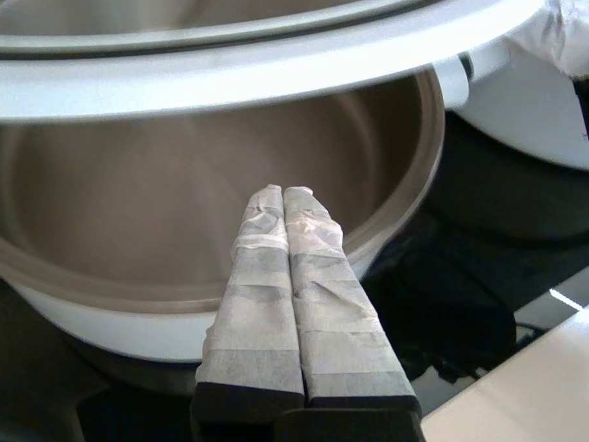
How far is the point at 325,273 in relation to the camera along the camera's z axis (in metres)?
0.10

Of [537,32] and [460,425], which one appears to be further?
[460,425]

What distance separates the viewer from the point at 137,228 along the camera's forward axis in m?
0.29

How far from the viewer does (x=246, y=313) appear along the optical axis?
0.287 feet

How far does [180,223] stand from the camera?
301 mm

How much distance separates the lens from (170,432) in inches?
9.85

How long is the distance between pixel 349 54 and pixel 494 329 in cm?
27.4

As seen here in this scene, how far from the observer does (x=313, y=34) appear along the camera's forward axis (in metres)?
0.13

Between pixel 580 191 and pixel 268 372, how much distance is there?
0.44 metres

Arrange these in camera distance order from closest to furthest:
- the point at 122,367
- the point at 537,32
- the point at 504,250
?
the point at 537,32 → the point at 122,367 → the point at 504,250

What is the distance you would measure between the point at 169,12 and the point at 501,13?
11.81 inches

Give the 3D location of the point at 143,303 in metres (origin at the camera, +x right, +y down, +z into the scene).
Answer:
(-0.066, 0.036, 0.178)

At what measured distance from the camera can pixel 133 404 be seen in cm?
25.5

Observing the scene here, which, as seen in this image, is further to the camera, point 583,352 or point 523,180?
point 523,180

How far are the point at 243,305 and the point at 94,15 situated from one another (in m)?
0.34

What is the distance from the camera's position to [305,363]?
0.08 meters

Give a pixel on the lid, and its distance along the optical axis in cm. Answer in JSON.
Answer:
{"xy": [194, 78], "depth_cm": 11.1}

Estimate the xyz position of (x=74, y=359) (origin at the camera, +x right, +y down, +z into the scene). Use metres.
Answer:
(-0.145, 0.092, 0.262)
